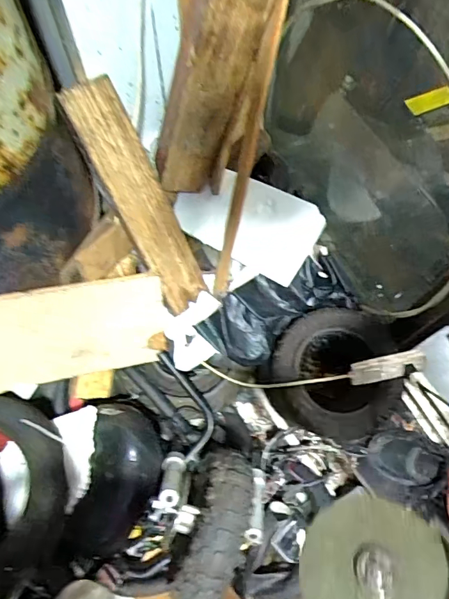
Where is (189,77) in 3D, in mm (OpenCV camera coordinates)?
(-60, -380, 760)

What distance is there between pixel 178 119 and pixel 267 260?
32.8 centimetres

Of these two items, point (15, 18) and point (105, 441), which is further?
point (105, 441)

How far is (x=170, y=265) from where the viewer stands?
924 mm

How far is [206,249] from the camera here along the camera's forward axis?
100.9 centimetres

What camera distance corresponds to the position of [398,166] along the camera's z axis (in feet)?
3.247

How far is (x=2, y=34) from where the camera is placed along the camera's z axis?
590 millimetres

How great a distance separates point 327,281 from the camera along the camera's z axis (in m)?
0.944

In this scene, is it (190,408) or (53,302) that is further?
(190,408)

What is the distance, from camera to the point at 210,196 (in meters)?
1.014

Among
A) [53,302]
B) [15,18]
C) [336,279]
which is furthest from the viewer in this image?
[336,279]

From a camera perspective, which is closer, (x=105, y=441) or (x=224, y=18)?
(x=224, y=18)

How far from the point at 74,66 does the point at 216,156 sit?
1.049ft

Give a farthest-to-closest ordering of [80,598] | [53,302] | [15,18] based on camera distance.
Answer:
[53,302] > [15,18] > [80,598]

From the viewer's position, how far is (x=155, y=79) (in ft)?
2.929

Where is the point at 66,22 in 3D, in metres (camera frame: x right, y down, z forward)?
(-0.255, -0.448, 0.717)

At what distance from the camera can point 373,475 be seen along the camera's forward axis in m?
0.956

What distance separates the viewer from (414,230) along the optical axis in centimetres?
99.4

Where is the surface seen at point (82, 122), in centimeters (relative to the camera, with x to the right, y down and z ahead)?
(-25.1, -31.2, 78.1)

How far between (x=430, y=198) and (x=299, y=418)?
1.863ft

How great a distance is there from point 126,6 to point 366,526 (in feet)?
2.916

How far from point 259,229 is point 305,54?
51.3 cm

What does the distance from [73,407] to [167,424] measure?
0.220 m
